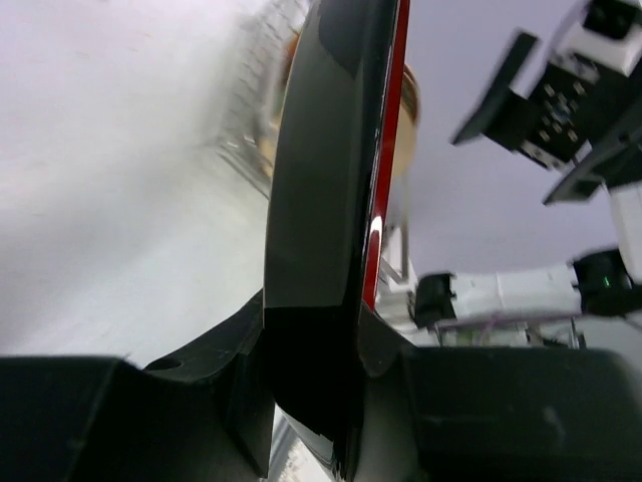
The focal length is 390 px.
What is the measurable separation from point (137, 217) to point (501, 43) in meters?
0.735

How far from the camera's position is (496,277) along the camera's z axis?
2.159 ft

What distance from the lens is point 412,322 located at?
0.718 meters

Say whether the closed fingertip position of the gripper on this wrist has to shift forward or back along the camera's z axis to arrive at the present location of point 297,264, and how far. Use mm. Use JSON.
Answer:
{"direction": "back", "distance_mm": 55}

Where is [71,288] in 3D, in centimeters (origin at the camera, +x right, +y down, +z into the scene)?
(-19.4, 3.3, 29.9)

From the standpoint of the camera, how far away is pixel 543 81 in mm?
355

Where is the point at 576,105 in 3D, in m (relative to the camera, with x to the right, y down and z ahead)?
(0.227, -0.126, 0.348)

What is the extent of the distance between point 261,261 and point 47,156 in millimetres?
264

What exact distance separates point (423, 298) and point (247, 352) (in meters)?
0.636

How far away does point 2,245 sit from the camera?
0.868 feet

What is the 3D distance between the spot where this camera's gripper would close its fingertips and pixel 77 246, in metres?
0.248

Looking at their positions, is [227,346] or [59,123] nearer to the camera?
[227,346]

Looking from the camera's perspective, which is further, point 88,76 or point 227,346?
point 88,76

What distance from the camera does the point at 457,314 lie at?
668 millimetres

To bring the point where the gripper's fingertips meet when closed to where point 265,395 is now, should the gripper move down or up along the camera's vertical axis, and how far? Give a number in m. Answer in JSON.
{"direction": "down", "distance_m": 0.023}

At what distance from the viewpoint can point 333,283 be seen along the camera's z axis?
3.63 inches

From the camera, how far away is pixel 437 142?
870 mm

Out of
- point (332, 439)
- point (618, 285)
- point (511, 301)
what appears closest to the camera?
point (332, 439)

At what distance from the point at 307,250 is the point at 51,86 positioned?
33.5 centimetres

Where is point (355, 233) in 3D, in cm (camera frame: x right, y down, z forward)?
(0.7, -0.3, 9.1)

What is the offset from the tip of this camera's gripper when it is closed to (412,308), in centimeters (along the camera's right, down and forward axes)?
(16.6, 9.6, 55.6)

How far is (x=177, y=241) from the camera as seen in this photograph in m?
0.397

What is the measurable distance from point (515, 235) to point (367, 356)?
939 millimetres

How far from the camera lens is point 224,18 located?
536mm

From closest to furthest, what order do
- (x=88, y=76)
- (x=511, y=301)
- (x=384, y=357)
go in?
(x=384, y=357) → (x=88, y=76) → (x=511, y=301)

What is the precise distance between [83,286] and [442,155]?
30.33 inches

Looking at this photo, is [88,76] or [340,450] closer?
[340,450]
